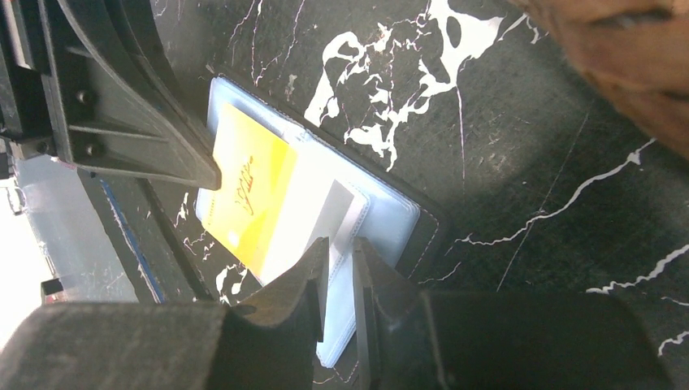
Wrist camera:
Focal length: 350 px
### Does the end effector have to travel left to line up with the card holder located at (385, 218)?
no

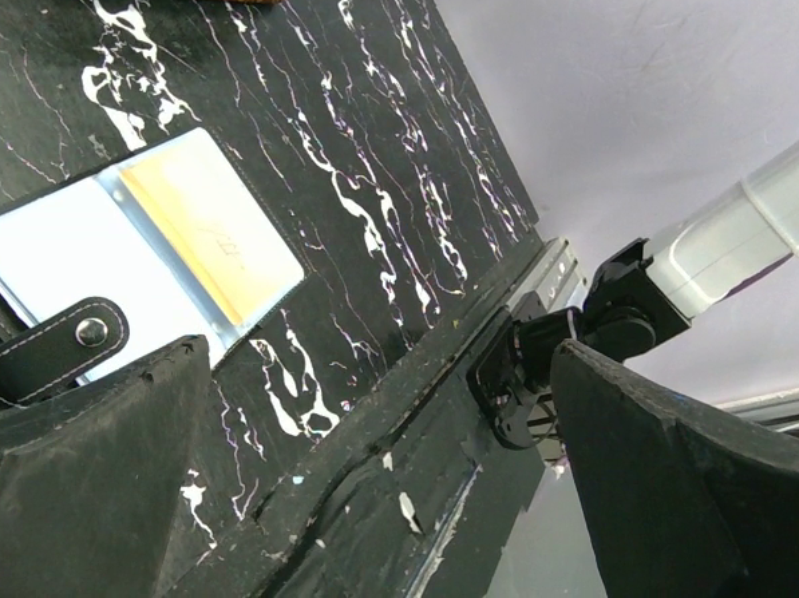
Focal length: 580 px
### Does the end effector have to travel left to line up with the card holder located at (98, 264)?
yes

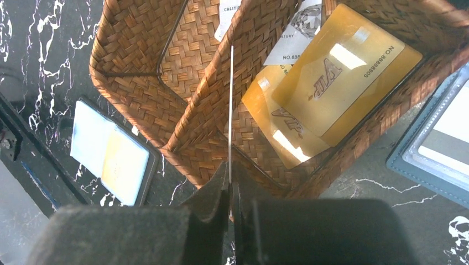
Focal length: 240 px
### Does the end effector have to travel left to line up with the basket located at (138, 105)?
yes

